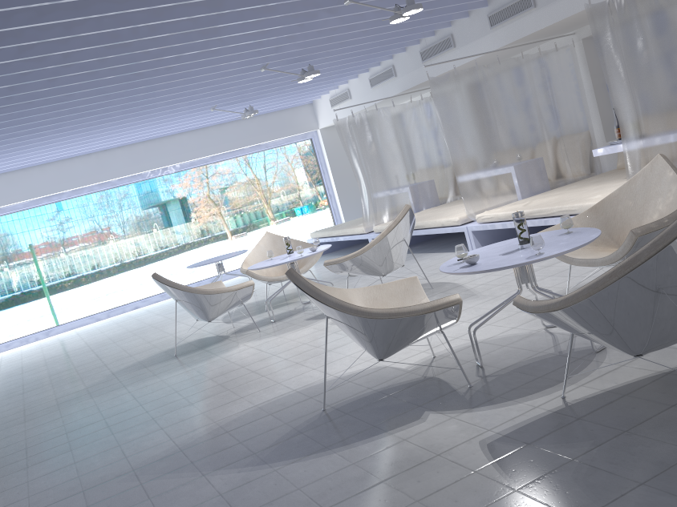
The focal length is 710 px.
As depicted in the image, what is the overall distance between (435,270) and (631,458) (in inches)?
184

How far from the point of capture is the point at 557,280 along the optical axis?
5.14 m

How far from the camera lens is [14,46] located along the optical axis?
4381 millimetres

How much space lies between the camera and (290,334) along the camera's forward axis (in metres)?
5.83

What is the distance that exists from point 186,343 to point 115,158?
495 cm

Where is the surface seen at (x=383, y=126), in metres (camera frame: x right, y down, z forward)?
(0.59, -1.68, 9.43)

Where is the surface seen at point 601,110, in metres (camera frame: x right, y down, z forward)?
(2.93, -1.60, 7.96)

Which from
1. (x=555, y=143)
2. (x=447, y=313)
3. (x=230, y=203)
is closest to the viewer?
(x=447, y=313)

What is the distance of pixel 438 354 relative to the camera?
411cm

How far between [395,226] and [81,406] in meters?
2.83

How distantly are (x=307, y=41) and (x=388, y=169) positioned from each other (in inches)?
109

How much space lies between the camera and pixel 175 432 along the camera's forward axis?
4008 millimetres

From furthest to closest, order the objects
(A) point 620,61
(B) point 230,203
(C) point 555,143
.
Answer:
(B) point 230,203 > (C) point 555,143 > (A) point 620,61

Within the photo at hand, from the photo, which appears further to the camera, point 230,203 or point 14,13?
point 230,203

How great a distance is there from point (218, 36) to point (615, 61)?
3018 millimetres

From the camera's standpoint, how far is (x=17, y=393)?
258 inches

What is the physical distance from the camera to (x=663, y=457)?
2.29 metres

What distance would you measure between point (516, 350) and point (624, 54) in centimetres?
275

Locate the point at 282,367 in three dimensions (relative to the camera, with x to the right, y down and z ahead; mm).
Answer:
(-377, 770, 4815)

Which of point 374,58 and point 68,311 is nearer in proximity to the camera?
point 374,58

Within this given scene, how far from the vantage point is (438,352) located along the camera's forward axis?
417cm

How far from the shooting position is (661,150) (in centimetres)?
538

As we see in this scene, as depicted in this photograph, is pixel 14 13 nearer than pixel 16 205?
Yes
